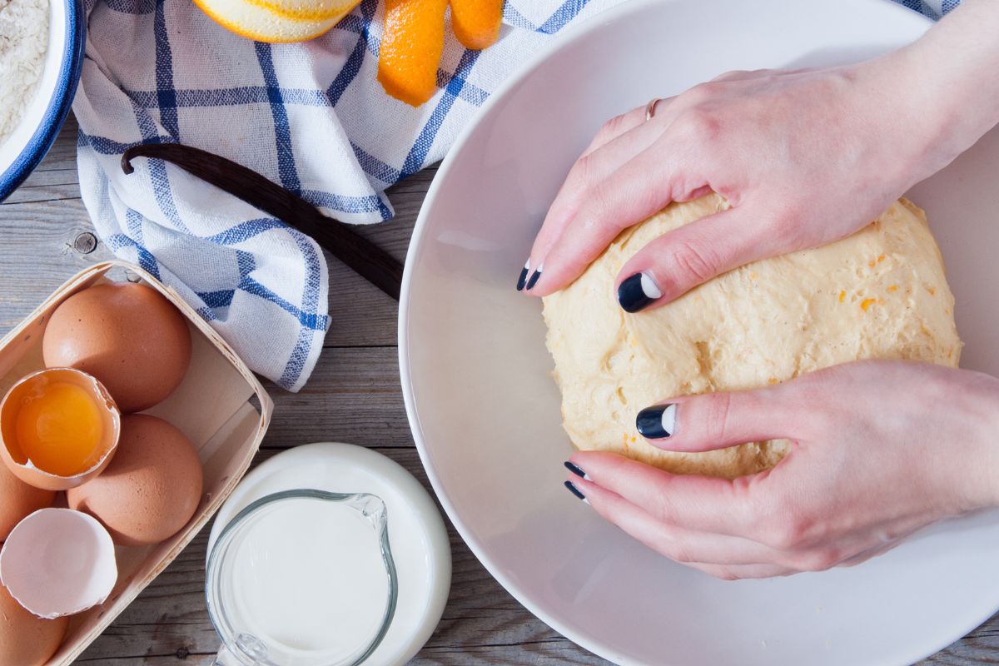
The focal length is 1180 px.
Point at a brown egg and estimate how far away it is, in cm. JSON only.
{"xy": [121, 341], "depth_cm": 47.0}
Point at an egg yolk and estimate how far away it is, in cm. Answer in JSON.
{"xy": [61, 429], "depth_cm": 46.9}
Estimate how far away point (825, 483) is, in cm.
38.1
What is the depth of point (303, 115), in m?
0.50
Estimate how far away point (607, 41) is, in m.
0.44
